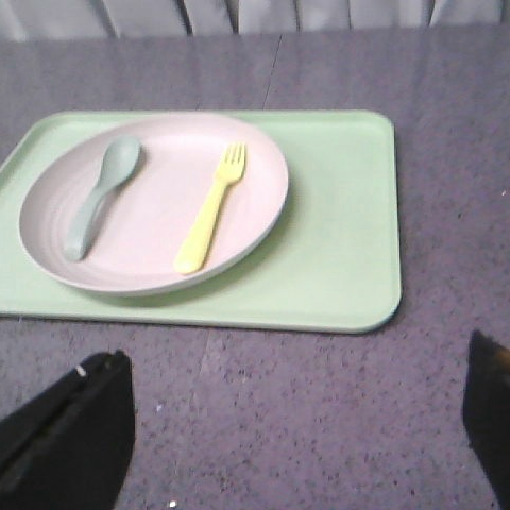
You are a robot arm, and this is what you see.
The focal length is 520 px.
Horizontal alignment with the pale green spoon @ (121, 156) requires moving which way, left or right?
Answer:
It's left for the pale green spoon @ (121, 156).
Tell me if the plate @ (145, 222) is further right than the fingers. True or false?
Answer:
false
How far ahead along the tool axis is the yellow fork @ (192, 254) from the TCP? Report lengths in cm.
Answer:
About 28.7cm.
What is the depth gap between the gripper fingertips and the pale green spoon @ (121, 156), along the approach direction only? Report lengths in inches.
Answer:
Close to 15.5in.
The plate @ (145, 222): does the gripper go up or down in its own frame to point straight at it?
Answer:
Move down.
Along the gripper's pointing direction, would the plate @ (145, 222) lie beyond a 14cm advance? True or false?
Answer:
true
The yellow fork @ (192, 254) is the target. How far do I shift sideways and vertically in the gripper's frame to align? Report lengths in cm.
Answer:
You'd move 7.8cm left and 8.3cm down.
